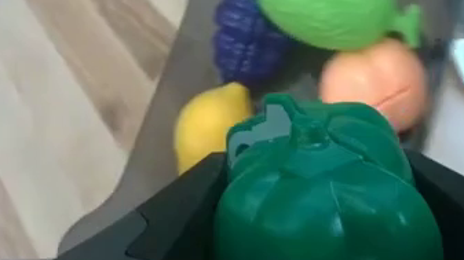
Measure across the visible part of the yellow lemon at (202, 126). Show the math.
Real size ≈ 4.8 cm
Opposite edges: (173, 143), (250, 100)
Size in the image = sqrt((250 - 173)^2 + (143 - 100)^2) = 88 px
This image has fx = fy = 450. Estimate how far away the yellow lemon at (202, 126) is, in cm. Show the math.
Distance = focal length * real size / size in the image = 450 * 4.8 / 88 = 24.5 cm
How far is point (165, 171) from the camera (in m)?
0.28
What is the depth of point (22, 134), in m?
0.33
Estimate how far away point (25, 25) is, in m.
0.36
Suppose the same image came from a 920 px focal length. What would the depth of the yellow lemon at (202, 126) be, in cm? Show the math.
Distance = focal length * real size / size in the image = 920 * 4.8 / 88 = 50.2 cm
